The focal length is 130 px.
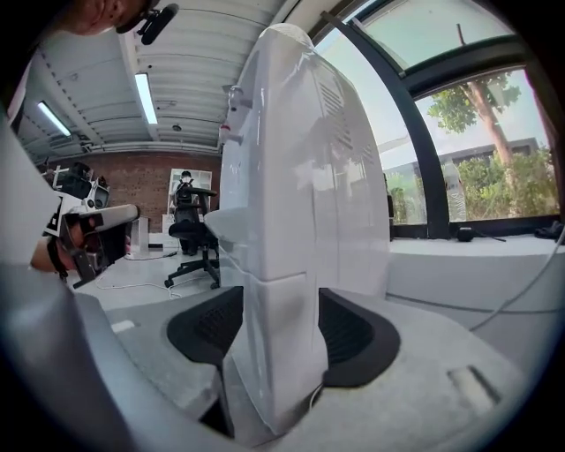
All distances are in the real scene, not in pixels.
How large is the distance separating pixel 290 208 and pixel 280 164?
0.038 metres

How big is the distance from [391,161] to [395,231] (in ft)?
1.085

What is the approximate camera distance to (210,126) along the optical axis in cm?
253.9

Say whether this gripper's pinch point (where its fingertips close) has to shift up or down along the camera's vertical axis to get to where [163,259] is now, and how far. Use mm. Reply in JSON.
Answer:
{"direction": "down", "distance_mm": 453}

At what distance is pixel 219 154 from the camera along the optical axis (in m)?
3.255

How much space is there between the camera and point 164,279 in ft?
3.050

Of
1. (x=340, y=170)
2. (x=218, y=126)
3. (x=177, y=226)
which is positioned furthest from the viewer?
(x=218, y=126)

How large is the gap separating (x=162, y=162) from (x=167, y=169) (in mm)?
253

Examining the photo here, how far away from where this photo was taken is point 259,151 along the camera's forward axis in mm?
99

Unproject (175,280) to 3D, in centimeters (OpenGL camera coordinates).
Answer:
(-94.3, -49.0, -96.5)

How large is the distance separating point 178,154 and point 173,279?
3.461m

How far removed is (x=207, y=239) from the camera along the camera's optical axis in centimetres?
94.8

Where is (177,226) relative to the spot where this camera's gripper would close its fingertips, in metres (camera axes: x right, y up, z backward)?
(-0.720, 0.047, -0.695)

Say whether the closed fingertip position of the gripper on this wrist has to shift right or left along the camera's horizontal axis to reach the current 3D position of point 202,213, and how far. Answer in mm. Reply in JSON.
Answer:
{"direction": "left", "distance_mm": 539}

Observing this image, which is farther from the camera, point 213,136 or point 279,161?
point 213,136

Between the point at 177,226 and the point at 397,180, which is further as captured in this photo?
the point at 177,226

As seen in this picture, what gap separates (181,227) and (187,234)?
0.218ft

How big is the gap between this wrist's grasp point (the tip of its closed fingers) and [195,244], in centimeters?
114.8

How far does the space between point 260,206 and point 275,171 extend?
31 mm

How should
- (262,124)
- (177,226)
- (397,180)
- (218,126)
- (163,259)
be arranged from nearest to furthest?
(262,124), (397,180), (177,226), (163,259), (218,126)

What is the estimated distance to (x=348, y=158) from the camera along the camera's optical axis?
0.139 meters

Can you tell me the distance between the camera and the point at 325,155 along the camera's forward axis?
143 mm

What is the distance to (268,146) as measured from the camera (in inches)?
3.92

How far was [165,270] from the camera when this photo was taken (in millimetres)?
1150

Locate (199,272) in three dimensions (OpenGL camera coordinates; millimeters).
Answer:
(-842, -489, -1232)

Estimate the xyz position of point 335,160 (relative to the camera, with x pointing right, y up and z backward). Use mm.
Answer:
(59, 70, -129)
